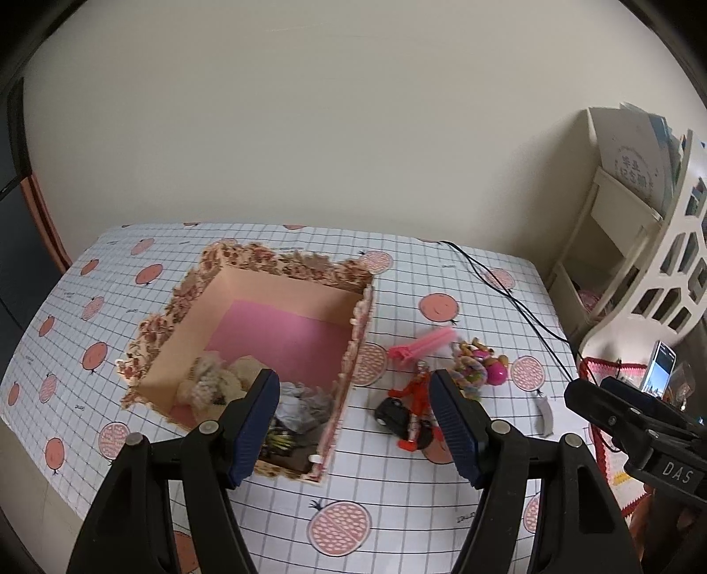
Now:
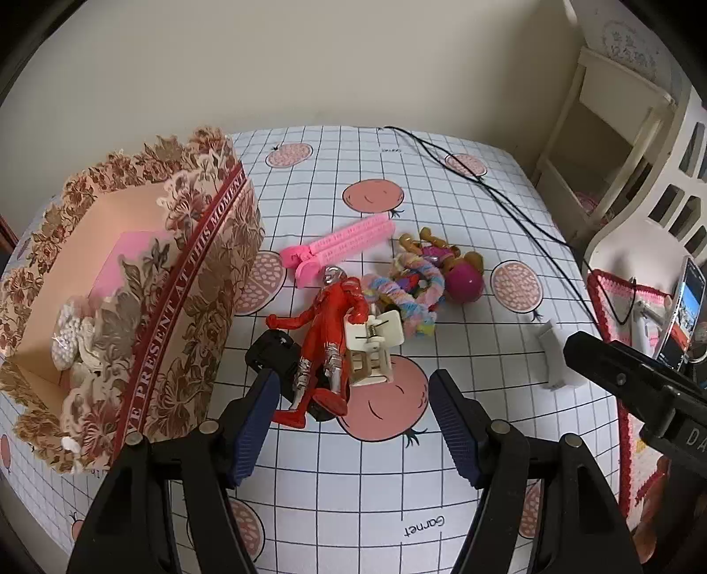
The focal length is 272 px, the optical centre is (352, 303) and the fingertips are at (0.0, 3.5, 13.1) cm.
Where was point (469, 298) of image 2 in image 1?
[498, 383]
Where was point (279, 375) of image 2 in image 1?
[396, 424]
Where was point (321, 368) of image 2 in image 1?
[425, 420]
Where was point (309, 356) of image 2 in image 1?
[417, 413]
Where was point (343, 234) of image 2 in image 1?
[426, 339]
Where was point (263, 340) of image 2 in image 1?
[383, 403]
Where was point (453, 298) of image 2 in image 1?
[489, 383]
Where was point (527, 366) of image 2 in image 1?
[531, 424]
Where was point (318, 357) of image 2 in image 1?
[422, 414]
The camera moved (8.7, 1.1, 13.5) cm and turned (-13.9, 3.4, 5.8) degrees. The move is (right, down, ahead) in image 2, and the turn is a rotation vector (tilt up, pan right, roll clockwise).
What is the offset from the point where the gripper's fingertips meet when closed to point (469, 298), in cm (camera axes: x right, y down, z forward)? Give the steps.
In image 1: (498, 383)
Lens distortion: too large to triangulate
Estimated depth ≈ 20.3 cm
Right of the camera ≈ 9.3 cm
Down from the camera ≈ -0.4 cm
From the fingertips = (right, down, depth) − fingertips = (9.3, -0.4, 20.3) − (0.0, 3.5, 13.1) = (9.3, -3.9, 7.2) cm
Between the fingers? no
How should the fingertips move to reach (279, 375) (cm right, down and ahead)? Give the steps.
In image 1: (396, 424)
Lens distortion: too large to triangulate
Estimated depth ≈ 16.3 cm
Right of the camera ≈ -4.6 cm
Down from the camera ≈ 4.5 cm
From the fingertips = (right, down, depth) − fingertips = (-4.6, 4.5, 16.3) − (0.0, 3.5, 13.1) = (-4.6, 1.0, 3.2) cm
Between the fingers? no
